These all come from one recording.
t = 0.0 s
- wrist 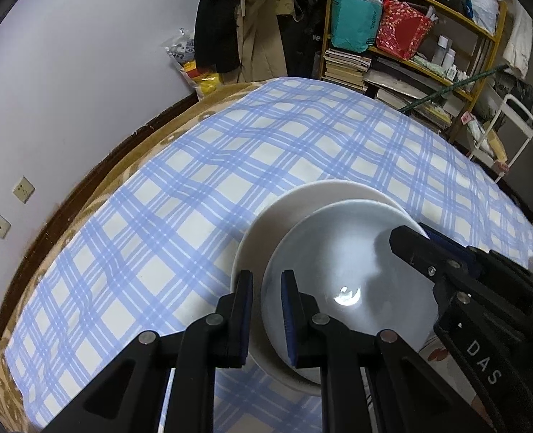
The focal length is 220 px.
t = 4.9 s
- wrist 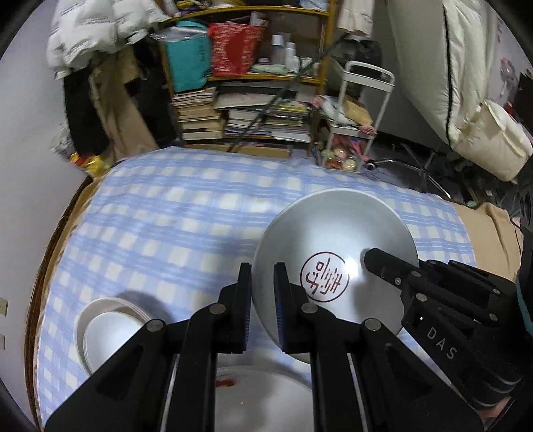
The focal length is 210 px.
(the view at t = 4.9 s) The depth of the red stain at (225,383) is 17.4cm.
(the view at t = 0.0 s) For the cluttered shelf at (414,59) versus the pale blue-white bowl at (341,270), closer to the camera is the pale blue-white bowl.
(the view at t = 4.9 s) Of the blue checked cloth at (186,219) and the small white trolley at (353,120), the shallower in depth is the blue checked cloth.
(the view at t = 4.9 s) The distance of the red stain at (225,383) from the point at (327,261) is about 18.1cm.
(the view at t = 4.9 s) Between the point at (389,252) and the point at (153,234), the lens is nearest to the point at (389,252).
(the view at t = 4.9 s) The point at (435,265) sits 10.9cm from the camera.
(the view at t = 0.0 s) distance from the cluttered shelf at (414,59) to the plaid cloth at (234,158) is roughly 91.3cm
